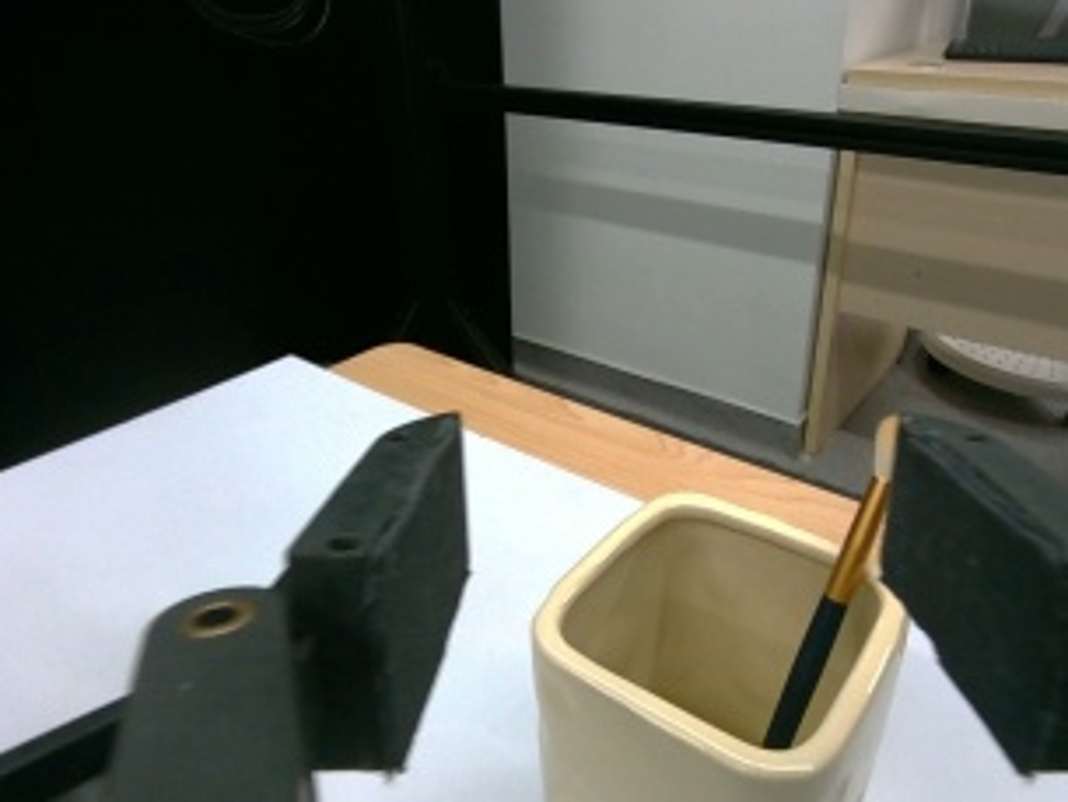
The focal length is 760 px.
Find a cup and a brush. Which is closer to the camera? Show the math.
Cup: pixel (712, 737), depth ~ 16.1 cm
Brush: pixel (831, 614), depth ~ 19.7 cm
Depths: 16.1 < 19.7
Answer: cup
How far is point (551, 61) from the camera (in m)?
1.516
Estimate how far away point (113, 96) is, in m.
1.154
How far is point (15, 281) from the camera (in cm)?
111.9
